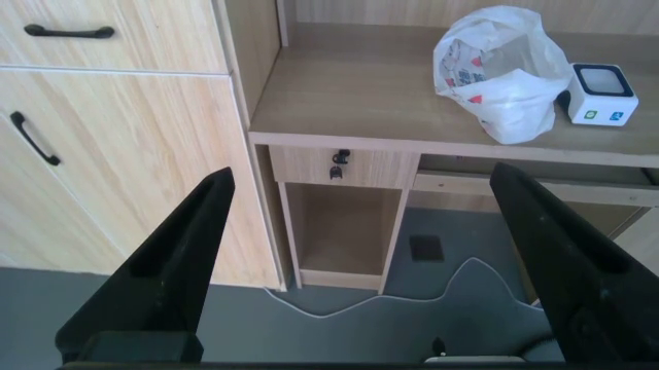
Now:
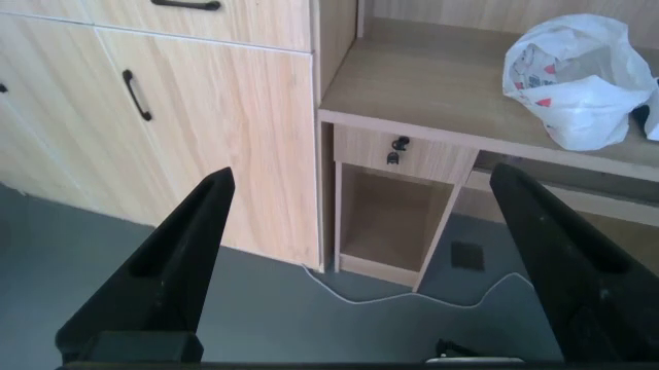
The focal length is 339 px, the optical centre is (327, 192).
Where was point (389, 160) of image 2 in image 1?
[332, 175]
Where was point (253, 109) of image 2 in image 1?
[177, 139]
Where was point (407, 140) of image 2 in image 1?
[347, 152]
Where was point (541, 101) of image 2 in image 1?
[472, 98]
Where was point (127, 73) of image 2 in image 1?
[16, 116]
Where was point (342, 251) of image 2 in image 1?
[301, 267]
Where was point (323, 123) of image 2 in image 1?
[257, 146]
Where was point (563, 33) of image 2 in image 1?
[484, 25]
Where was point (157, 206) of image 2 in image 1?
[89, 251]
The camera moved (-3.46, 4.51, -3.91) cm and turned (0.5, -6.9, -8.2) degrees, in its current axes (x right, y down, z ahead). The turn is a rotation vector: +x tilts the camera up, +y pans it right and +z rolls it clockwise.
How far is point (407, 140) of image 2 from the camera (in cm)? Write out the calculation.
Same point in image 1: (347, 152)
Lens distortion: small
Without the rotation = (347, 152) rotated by (-0.5, 6.9, 8.2) degrees = (394, 161)
Disparity in y = 161 - 140 = 21 px
Pixels from centre = 161 - 192 = -31 px
Depth = (focal length * move down - pixels from centre * move ahead) / disparity = (339 * 4.51 - (-31) * (-3.91)) / 21 = (1528.89 - 121.21) / 21 = 1407.68 / 21 = 67.0 cm
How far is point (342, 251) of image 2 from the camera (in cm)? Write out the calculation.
Same point in image 1: (301, 267)
Lens distortion: small
Without the rotation = (301, 267) rotated by (-0.5, 6.9, 8.2) degrees = (331, 268)
Disparity in y = 268 - 251 = 17 px
Pixels from centre = 268 - 192 = 76 px
Depth = (focal length * move down - pixels from centre * move ahead) / disparity = (339 * 4.51 - 76 * (-3.91)) / 17 = (1528.89 - (-297.16)) / 17 = 1826.05 / 17 = 107.4 cm
